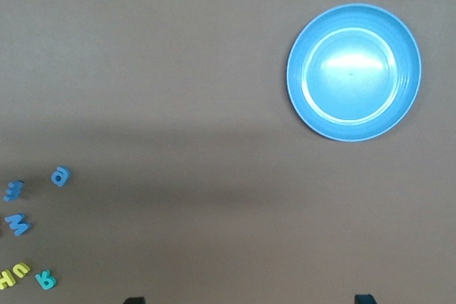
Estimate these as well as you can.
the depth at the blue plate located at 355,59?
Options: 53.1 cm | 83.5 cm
53.1 cm
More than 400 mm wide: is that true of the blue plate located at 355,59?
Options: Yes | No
No
